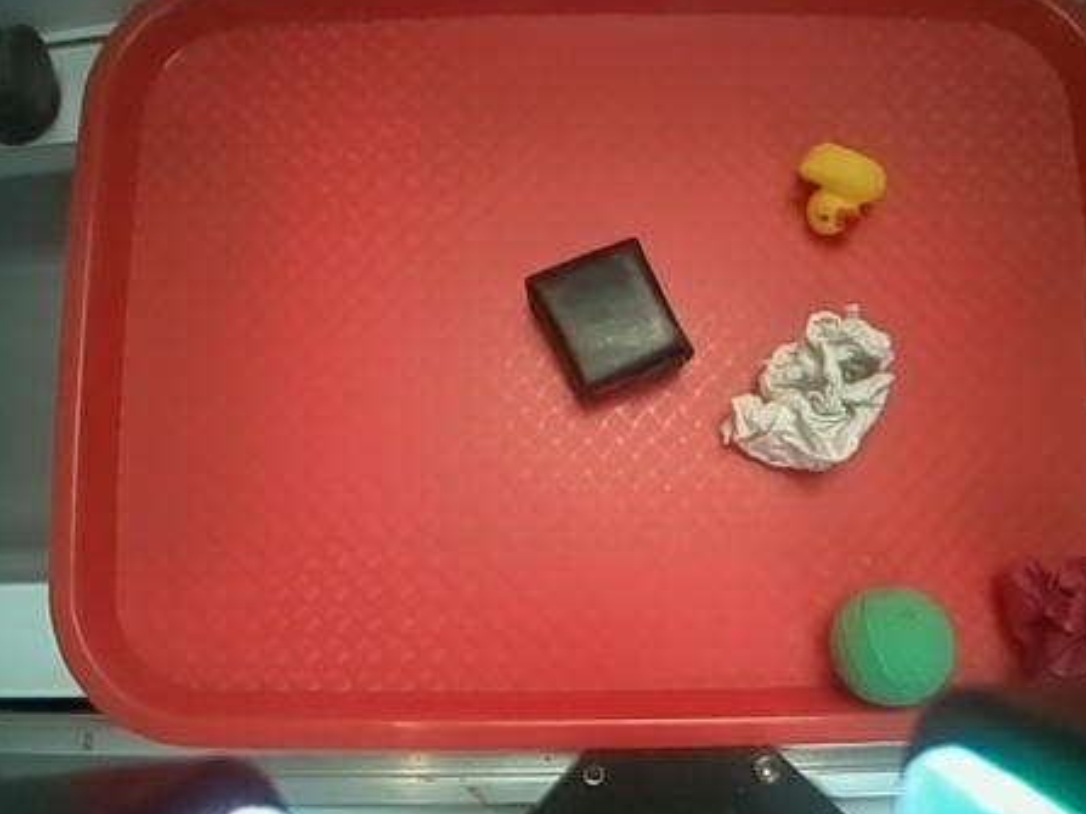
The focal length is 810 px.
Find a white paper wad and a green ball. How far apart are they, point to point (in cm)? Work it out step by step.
White paper wad: pixel (815, 389), depth ≈ 30.8 cm
Green ball: pixel (892, 649), depth ≈ 28.1 cm
Offset in the image plane ≈ 9.8 cm
Depth offset = 30.8 - 28.1 = 2.7 cm
Distance = sqrt(offset in the image plane^2 + depth offset^2) = sqrt(9.8^2 + 2.7^2) = 10.2 cm
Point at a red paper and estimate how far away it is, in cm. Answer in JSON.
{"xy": [1077, 615], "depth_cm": 29.1}
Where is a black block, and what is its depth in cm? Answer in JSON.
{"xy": [608, 317], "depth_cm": 29.2}
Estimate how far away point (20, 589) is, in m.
0.310
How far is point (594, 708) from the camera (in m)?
0.289
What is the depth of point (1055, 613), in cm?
29.3
